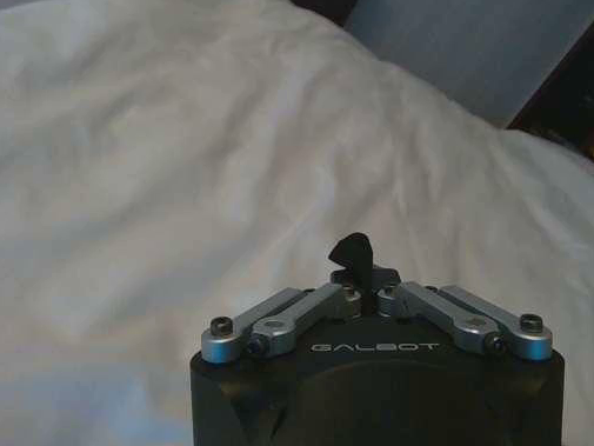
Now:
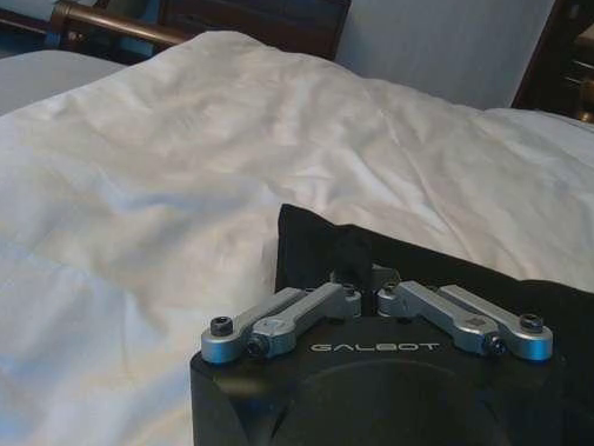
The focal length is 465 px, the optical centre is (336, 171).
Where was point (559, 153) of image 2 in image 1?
[589, 232]
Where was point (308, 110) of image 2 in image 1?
[292, 127]
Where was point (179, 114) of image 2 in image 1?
[52, 135]
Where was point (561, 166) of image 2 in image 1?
out of view
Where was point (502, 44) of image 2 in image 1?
[531, 43]
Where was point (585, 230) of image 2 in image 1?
out of view
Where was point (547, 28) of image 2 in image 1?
[583, 40]
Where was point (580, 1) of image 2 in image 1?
out of view
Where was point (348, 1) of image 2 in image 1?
out of view
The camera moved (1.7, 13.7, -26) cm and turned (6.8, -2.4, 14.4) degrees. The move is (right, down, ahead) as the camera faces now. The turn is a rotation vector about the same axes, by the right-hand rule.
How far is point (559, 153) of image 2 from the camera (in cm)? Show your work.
In image 1: (589, 232)
Lens distortion: small
Corrected for the turn = (589, 232) rotated by (-6.8, 2.4, -14.4) degrees = (633, 220)
Disparity in x = 633 − 559 = 74 px
Pixels from centre = 633 − 336 = 297 px
Depth = (focal length × move right − pixels from centre × move ahead) / disparity = (465 × 1.7 − 297 × (-26)) / 74 = (790.5 − (-7722)) / 74 = 8512.5 / 74 = 115.0 cm
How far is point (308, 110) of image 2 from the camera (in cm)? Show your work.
In image 1: (292, 127)
Lens distortion: small
Corrected for the turn = (292, 127) rotated by (-6.8, 2.4, -14.4) degrees = (309, 192)
Disparity in y = 192 − 110 = 82 px
Pixels from centre = 192 − 171 = 21 px
Depth = (focal length × move down − pixels from centre × move ahead) / disparity = (465 × 13.7 − 21 × (-26)) / 82 = (6370.5 − (-546)) / 82 = 6916.5 / 82 = 84.3 cm
